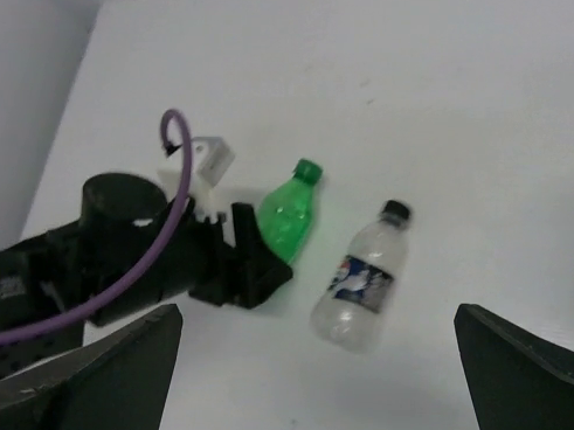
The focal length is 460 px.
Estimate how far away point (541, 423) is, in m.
0.09
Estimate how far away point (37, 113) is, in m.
0.84
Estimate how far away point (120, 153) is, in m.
0.70
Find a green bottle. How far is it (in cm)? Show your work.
Position in the image: (284, 215)
Opposite edges: (268, 195), (311, 218)
Apparent size = √((311 - 268)² + (218 - 195)²) = 49 px
True size ≈ 5.3 cm
Depth = focal length · true size / apparent size = 460 · 5.3 / 49 = 49.8 cm
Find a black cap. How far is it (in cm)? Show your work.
Position in the image: (395, 209)
Opposite edges: (383, 205), (411, 215)
Apparent size = √((411 - 383)² + (215 - 205)²) = 30 px
True size ≈ 3.0 cm
Depth = focal length · true size / apparent size = 460 · 3.0 / 30 = 46.0 cm
